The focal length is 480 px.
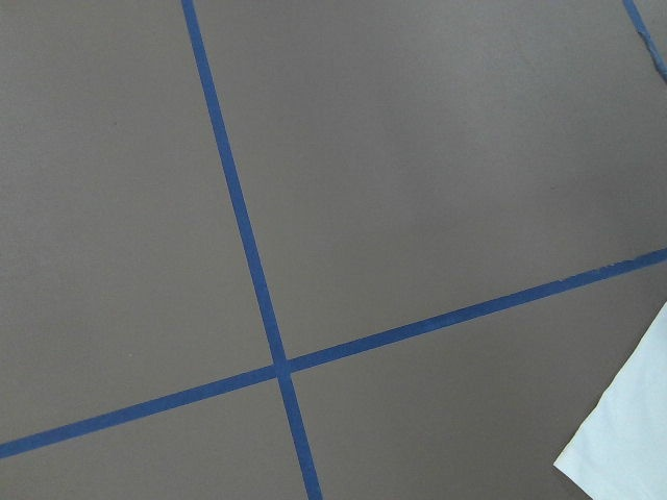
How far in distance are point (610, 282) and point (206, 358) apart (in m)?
0.326

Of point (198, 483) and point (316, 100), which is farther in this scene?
point (316, 100)

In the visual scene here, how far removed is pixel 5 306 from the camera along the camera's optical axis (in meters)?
0.366

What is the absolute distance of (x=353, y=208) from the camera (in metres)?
0.397

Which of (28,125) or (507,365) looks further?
(28,125)

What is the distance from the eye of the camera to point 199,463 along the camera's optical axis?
349 millimetres

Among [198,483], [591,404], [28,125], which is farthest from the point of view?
[28,125]

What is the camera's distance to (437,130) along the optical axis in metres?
0.416

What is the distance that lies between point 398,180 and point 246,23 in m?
0.197

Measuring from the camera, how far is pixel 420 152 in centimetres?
41.1

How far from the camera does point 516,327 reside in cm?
38.2

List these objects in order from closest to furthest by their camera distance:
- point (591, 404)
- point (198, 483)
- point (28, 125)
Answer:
point (198, 483)
point (591, 404)
point (28, 125)

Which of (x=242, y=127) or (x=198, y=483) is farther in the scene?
(x=242, y=127)

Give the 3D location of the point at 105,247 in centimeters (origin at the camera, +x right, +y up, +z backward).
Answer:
(-17.9, 0.4, -37.9)

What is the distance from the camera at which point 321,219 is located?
1.292ft

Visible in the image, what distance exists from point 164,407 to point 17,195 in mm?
207

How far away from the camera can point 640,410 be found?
0.372 meters

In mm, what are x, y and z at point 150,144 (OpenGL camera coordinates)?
(-151, 90, -400)

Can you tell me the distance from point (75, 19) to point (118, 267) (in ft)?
0.751

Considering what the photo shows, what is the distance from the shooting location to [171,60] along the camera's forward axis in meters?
0.418

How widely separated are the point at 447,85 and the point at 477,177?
0.289ft

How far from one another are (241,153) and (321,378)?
19.4cm

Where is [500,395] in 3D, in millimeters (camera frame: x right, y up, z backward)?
(127, -109, -370)
